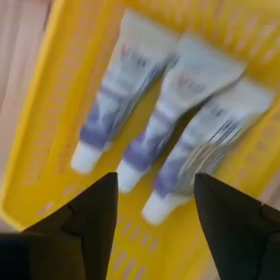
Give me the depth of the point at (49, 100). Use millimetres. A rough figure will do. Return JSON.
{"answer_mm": 133}

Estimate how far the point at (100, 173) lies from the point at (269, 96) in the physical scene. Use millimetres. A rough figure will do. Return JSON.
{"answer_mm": 110}

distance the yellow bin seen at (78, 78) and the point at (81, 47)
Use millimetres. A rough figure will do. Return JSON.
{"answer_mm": 17}

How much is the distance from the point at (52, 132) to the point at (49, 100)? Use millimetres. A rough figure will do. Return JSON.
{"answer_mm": 21}

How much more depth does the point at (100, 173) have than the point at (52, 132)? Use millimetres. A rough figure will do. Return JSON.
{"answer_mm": 24}

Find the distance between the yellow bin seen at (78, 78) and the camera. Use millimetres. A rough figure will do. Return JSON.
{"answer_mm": 141}

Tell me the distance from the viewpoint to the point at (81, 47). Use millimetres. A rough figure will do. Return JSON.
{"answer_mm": 132}

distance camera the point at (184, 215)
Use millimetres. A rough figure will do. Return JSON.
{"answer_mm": 160}

